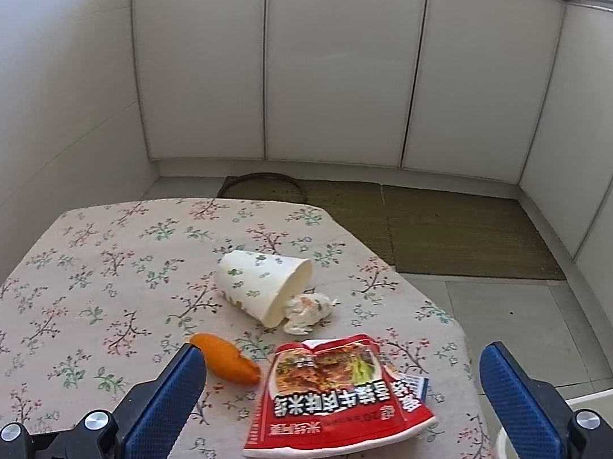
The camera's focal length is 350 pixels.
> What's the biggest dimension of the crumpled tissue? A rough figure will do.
~52 millimeters
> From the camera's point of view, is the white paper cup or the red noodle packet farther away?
The white paper cup
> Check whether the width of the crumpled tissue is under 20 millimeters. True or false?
False
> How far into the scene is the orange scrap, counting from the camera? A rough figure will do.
~267 millimeters
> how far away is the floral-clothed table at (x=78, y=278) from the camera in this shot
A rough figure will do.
~340 millimeters
